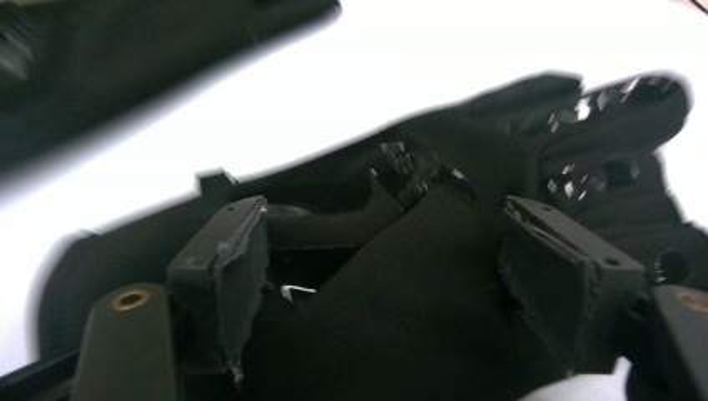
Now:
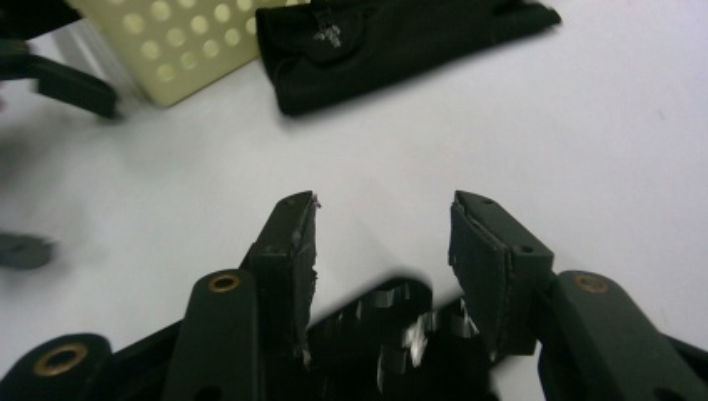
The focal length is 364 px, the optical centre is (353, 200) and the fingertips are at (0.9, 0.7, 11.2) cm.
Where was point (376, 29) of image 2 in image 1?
[85, 43]
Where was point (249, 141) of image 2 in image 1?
out of view
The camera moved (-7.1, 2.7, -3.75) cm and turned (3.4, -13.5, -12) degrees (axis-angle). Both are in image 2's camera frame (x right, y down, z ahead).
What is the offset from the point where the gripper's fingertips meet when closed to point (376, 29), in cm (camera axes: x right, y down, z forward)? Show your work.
In image 1: (85, 43)
Lens distortion: small
With the camera's turn undone = (85, 43) rotated by (-3.4, 13.5, 12) degrees = (233, 48)
Shift in x = 233 - 376 = -143 px
Pixels from centre = 233 - 353 = -120 px
Depth = (focal length × move right - pixels from centre × move ahead) / shift = (364 × (-7.1) - (-120) × (-3.75)) / (-143) = (-2584.4 - 450) / (-143) = -3034.4 / (-143) = 21.2 cm
Right of the camera = (x - centre x) × depth / focal length = (376 - 353) × 21.2 / 364 = 1.3 cm
Down from the camera = (y - centre y) × depth / focal length = (29 - 200) × 21.2 / 364 = -10.0 cm
Offset = (right, down, depth) - fingertips = (1.3, -10.0, 21.2) - (0.9, 0.7, 11.2) = (0.4, -10.7, 10.0) cm
Between the fingers? no
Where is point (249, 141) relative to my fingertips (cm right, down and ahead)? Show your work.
In image 1: out of view, so can't triangulate
Estimated depth ≈ 20.4 cm
Right of the camera = (x - centre x) × depth / focal length = (249 - 353) × 20.4 / 364 = -5.8 cm
Down from the camera = (y - centre y) × depth / focal length = (141 - 200) × 20.4 / 364 = -3.3 cm
Offset = (right, down, depth) - fingertips = (-5.8, -3.3, 20.4) - (0.9, 0.7, 11.2) = (-6.7, -4.0, 9.2) cm
Between the fingers? no
